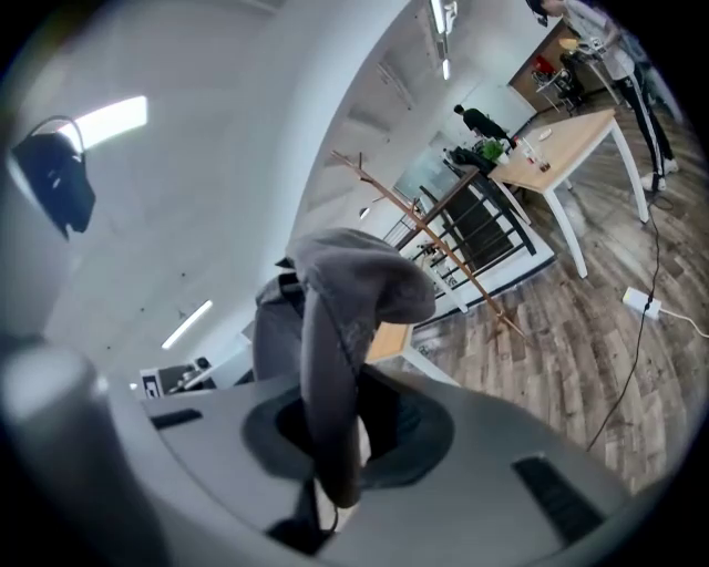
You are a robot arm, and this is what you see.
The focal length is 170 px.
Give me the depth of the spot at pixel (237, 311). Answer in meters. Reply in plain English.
The distance from the camera to the spot at pixel (237, 311) is 3.68 m.
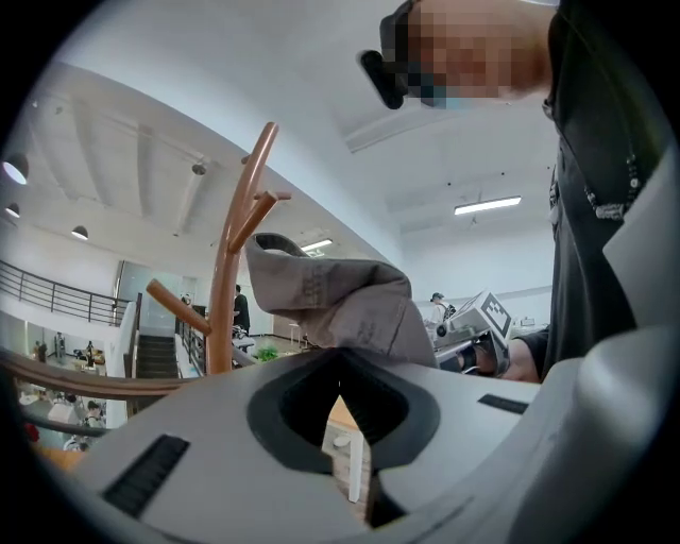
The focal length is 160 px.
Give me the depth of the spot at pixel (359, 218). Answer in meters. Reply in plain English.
The distance from the camera to the spot at pixel (359, 218) is 1.82 m.
